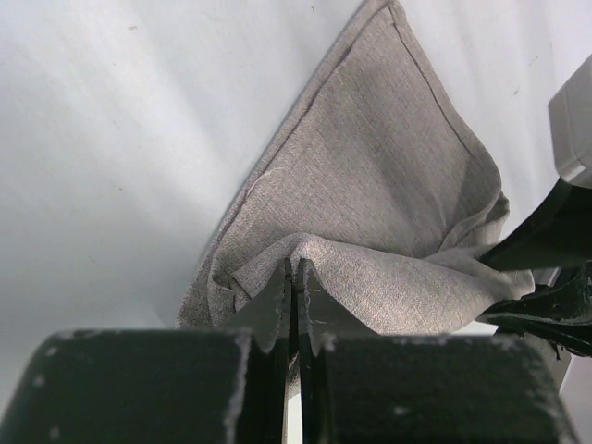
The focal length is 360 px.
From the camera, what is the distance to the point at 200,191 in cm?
14.9

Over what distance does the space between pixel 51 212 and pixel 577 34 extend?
22.01 inches

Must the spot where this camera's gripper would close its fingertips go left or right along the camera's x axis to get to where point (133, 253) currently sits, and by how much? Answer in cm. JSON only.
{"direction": "left", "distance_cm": 5.7}

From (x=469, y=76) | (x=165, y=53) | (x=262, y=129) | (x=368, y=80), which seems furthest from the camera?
(x=469, y=76)

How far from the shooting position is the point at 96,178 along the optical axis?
4.96 inches

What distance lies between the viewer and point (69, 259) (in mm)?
122

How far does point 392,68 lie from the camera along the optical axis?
219mm

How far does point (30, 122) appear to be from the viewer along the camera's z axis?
0.114 meters

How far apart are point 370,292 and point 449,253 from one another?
0.099 m

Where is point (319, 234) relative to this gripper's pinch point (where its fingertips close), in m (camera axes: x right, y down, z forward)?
(0.015, -0.012, 0.036)

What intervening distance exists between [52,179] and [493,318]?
0.809 feet

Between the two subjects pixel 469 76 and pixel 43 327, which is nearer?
pixel 43 327

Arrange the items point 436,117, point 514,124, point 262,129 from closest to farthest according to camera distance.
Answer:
point 262,129 → point 436,117 → point 514,124

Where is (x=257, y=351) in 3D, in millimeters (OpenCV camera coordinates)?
(-4, 15, 43)

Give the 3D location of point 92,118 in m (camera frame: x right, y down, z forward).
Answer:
(-0.068, -0.035, 0.125)

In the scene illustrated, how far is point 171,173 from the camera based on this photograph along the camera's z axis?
5.58 inches

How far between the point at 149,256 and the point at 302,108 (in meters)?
0.099

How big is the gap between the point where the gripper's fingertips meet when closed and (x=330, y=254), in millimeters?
24

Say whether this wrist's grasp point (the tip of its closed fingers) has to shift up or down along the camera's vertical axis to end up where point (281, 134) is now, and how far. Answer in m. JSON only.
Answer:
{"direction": "up", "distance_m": 0.059}

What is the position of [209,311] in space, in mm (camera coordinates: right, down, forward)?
(-35, 36, 151)

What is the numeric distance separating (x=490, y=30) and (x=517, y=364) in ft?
1.123

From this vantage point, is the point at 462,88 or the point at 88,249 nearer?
the point at 88,249

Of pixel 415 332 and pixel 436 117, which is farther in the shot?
pixel 436 117

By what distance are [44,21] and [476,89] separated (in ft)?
0.923

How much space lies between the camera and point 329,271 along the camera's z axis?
162 mm

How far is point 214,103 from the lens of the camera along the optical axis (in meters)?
0.151

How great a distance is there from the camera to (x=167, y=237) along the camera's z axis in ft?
0.463
